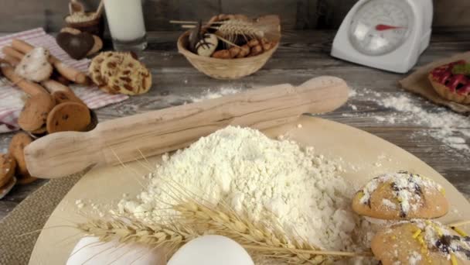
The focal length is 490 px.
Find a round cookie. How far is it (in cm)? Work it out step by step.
Location: (400, 197)
Opposite edges: (353, 197), (445, 197)
Size in pixels = 445 - 353 = 92 px
Physical size ≈ 8.8 cm
Depth = focal length · physical size / size in pixels = 490 · 8.8 / 92 = 46.9 cm
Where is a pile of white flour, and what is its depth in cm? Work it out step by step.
Location: (256, 184)
Opposite edges: (156, 168), (349, 201)
Size in pixels = √((349 - 156)² + (201 - 168)²) = 196 px
Physical size ≈ 20.3 cm
Depth = focal length · physical size / size in pixels = 490 · 20.3 / 196 = 50.8 cm
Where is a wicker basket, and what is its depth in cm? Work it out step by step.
Location: (224, 63)
Opposite edges: (178, 50), (261, 67)
Size in pixels = √((261 - 178)² + (67 - 50)²) = 85 px
Physical size ≈ 13.3 cm
Depth = focal length · physical size / size in pixels = 490 · 13.3 / 85 = 76.7 cm
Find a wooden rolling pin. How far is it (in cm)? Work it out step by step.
Location: (180, 125)
Opposite edges: (27, 163), (347, 88)
Size in pixels = √((347 - 27)² + (163 - 88)²) = 329 px
Physical size ≈ 38.0 cm
Depth = focal length · physical size / size in pixels = 490 · 38.0 / 329 = 56.6 cm
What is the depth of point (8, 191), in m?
0.638
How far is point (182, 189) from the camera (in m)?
0.511
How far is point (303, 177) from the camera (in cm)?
52.7
